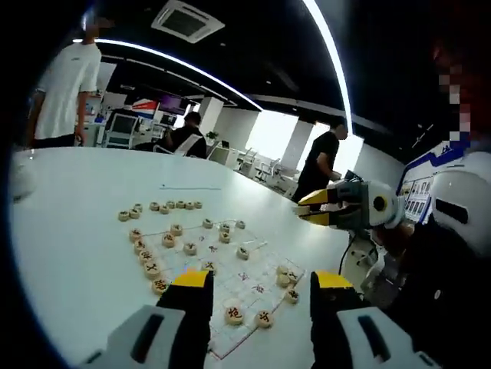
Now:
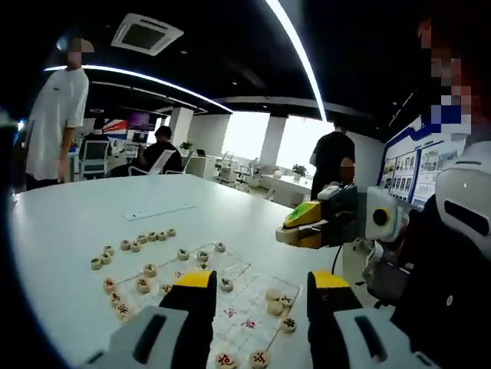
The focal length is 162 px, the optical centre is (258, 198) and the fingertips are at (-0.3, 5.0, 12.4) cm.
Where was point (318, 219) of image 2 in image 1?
[325, 202]
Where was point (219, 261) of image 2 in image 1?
[238, 235]
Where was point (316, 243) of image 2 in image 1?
[324, 220]
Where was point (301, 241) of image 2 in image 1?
[311, 216]
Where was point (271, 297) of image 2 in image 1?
[281, 271]
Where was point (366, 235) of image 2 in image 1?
[369, 222]
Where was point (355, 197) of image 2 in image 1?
[359, 189]
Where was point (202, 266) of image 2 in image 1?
[224, 235]
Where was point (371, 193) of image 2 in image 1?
[373, 185]
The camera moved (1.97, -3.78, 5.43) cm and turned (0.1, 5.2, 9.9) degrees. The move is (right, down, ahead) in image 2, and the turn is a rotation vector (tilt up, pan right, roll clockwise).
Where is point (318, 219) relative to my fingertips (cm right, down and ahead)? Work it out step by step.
In image 1: (325, 202)
Lens distortion: too large to triangulate
Depth ≈ 17.1 cm
Right of the camera ≈ 6.8 cm
Down from the camera ≈ 2.3 cm
Offset = (right, down, depth) - fingertips = (6.8, 2.3, 17.1) - (-0.3, 5.0, 12.4) = (7.1, -2.7, 4.7) cm
Between the fingers? no
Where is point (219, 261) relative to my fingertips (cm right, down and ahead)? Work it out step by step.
In image 1: (238, 235)
Lens distortion: too large to triangulate
Depth ≈ 33.4 cm
Right of the camera ≈ -8.7 cm
Down from the camera ≈ 14.0 cm
Offset = (right, down, depth) - fingertips = (-8.7, 14.0, 33.4) - (-0.3, 5.0, 12.4) = (-8.4, 9.0, 21.0) cm
Between the fingers? no
